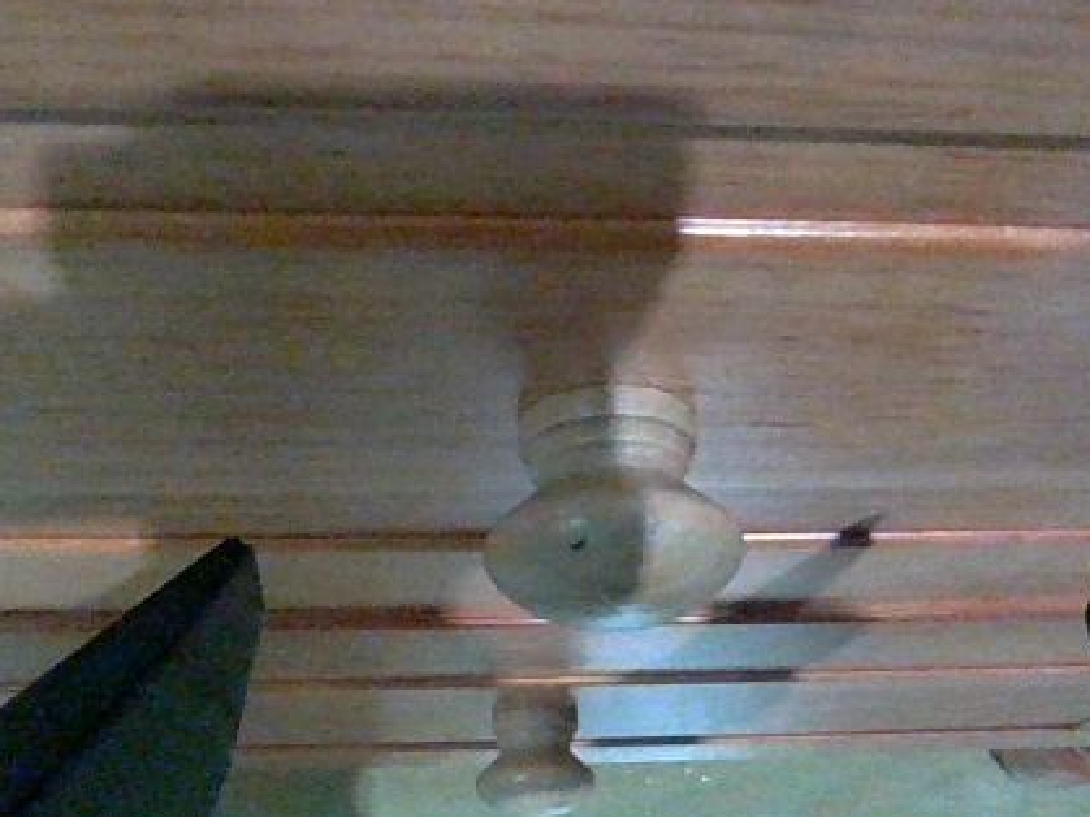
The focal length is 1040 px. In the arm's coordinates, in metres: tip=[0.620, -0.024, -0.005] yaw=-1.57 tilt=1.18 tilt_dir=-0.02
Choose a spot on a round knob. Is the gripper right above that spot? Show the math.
Round knob: at (617, 547)
Spot straight below the gripper: (670, 587)
Offset right in the picture ≈ -0.007 m
Offset up in the picture ≈ -0.002 m
Picture right, in the arm's axes = (cos(yaw), sin(yaw)) = (cos(-1.57), sin(-1.57)) = (0.001, -1.000)
Picture up, in the arm's axes = (-sin(yaw), cos(yaw)) = (1.000, 0.001)
Move = offset right · picture right + offset up · picture up = -0.007 · (0.001, -1.000) + (-0.002) · (1.000, 0.001) = (-0.002, 0.007) m
New position = tip + move = (0.620, -0.024) + (-0.002, 0.007) = (0.618, -0.017) m
Distance to move = √((-0.002)² + 0.007²) = 0.007 m
Lined up (within 0.02 m)? 0.007 < 0.02, so yes
